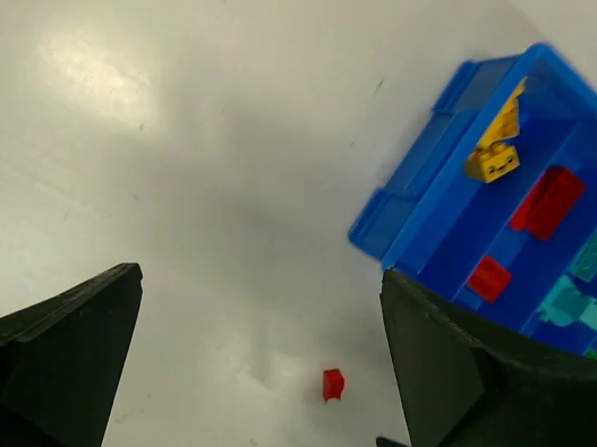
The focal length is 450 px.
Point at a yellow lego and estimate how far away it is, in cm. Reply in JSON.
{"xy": [486, 164], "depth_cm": 37.5}
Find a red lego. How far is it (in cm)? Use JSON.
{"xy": [492, 277], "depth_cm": 39.7}
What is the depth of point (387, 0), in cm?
35.8
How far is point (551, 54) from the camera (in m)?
0.308
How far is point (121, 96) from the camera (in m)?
0.335
